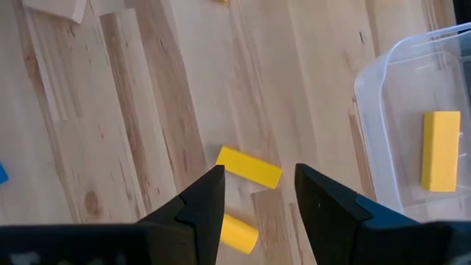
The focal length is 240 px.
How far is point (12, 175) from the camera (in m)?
0.30
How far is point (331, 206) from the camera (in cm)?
7.1
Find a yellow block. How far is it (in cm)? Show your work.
Position in the image: (441, 150)
Edge pixels: (439, 191), (442, 111)
Apparent size = sqrt((442 - 439)^2 + (191 - 111)^2) = 80 px
True size: about 9.1 cm
Distance from the camera = focal length * true size / apparent size = 240 * 9.1 / 80 = 27.3 cm
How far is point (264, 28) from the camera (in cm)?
28.2
